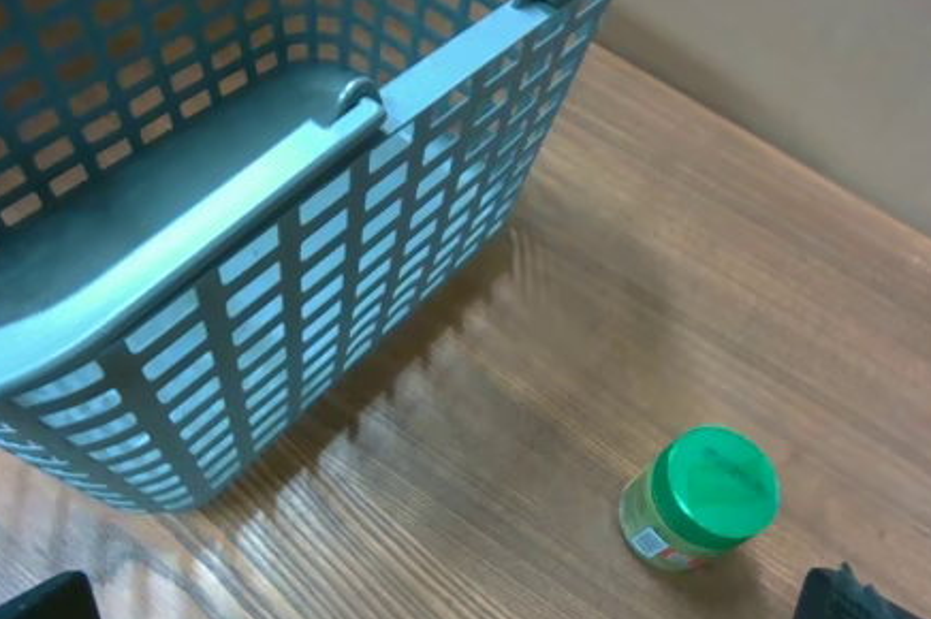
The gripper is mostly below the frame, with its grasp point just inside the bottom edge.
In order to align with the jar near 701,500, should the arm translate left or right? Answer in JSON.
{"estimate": "right"}

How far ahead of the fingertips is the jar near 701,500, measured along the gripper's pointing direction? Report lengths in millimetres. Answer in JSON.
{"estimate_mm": 234}

